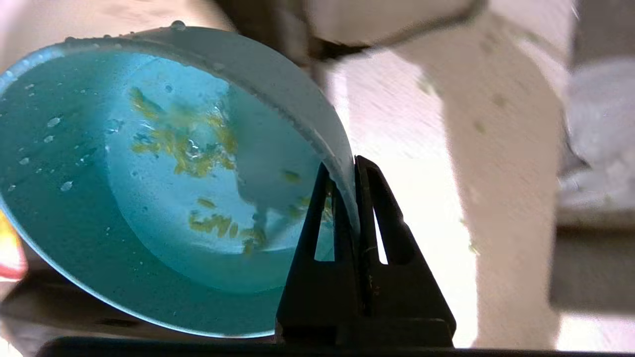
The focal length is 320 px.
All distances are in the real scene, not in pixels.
From point (95, 122), how far is point (271, 265)?
105 millimetres
whether point (95, 122) is farther from the viewer than point (553, 149)
Write 1 for yes and 0 for no.
0
What's the camera depth reading for point (541, 122)?
308 millimetres
Point (549, 250) closer than point (271, 265)? Write 1 for yes and 0 for no.
0
Point (72, 130) — depth?
133 millimetres
Could you estimate how far point (115, 177) is from the camera?
158 millimetres
